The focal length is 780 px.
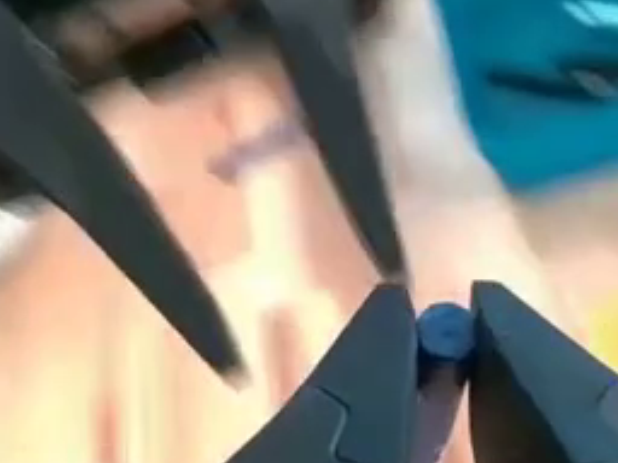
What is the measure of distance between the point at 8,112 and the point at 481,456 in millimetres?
98

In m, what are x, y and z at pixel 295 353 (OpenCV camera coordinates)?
(-0.006, 0.065, 0.429)

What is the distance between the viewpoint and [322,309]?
43.7 cm

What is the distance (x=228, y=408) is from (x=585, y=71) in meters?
0.283

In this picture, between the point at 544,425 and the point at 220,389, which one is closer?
the point at 544,425

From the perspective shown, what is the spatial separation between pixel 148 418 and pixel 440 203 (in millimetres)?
201

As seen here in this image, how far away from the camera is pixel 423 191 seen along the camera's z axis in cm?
45.2

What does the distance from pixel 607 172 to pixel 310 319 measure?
181 mm

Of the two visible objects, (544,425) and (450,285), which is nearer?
(544,425)

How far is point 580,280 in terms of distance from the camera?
388 millimetres

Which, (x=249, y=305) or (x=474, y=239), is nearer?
(x=474, y=239)

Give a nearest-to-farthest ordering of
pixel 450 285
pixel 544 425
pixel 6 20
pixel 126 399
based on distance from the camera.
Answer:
1. pixel 544 425
2. pixel 6 20
3. pixel 450 285
4. pixel 126 399

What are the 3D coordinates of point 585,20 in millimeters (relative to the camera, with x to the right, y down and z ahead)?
(174, -133, 471)

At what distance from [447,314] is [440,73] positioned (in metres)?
0.414

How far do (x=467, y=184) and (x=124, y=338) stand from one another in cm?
22.2

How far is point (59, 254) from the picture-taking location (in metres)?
0.536

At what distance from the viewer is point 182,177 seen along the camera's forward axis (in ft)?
1.742

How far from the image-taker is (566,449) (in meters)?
0.067

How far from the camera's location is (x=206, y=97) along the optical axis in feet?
1.843

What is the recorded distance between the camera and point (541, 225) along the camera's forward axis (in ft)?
1.353

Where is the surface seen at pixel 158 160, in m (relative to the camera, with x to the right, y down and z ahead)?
(-0.103, -0.050, 0.548)

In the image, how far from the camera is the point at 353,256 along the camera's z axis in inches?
17.57

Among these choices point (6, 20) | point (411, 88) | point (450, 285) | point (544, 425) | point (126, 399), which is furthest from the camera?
point (411, 88)
